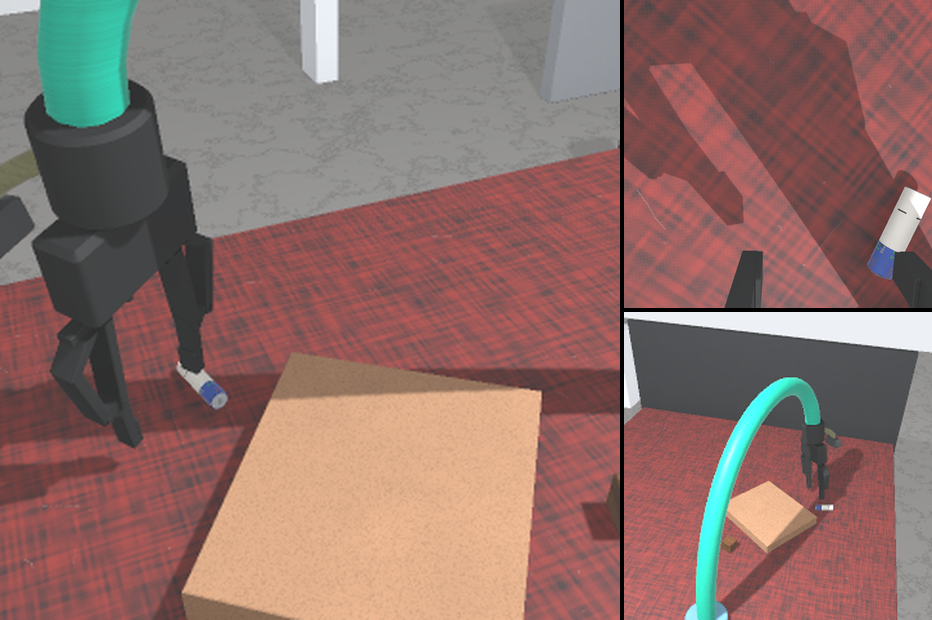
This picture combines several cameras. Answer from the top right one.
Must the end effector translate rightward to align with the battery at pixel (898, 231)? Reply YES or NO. YES.
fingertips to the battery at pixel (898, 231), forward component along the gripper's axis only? 2.2cm.
